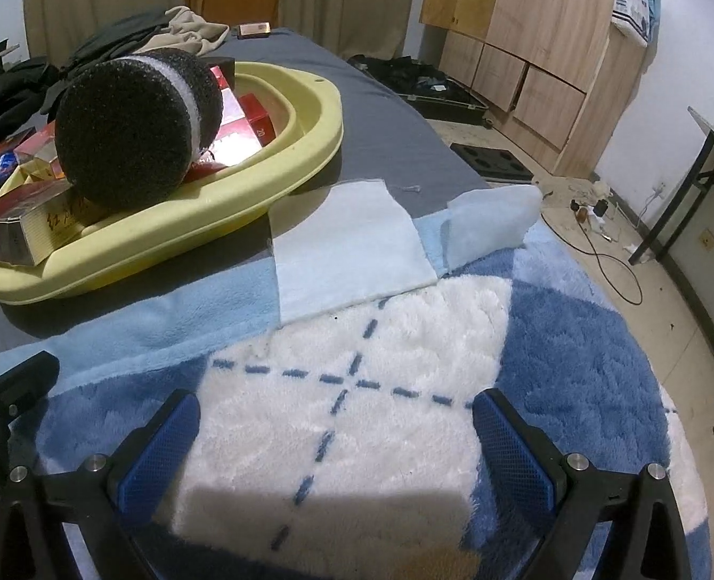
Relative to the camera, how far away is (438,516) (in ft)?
0.290

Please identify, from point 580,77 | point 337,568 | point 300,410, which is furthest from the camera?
point 580,77

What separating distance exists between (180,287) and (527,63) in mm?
1849

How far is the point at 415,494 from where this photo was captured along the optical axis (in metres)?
0.093

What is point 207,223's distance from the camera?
124 millimetres

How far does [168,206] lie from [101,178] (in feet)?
0.124

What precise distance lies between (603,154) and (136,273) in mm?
2047

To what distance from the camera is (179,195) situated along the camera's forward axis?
0.398 ft

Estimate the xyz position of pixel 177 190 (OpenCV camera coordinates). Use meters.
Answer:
(-0.072, -0.041, 0.123)

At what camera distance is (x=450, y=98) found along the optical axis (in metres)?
1.525

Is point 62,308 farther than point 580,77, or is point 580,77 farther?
point 580,77

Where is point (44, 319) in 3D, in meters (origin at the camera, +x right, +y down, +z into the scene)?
(-0.144, 0.013, 0.111)

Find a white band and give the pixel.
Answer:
(184,98)

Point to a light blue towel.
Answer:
(349,249)

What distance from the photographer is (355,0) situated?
3.660ft

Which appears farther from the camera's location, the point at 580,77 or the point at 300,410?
the point at 580,77

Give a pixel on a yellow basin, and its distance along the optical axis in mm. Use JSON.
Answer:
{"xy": [248, 201], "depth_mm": 131}

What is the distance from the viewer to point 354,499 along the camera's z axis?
0.299ft

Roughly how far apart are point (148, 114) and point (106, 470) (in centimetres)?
11.7

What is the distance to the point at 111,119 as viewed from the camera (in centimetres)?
9.6
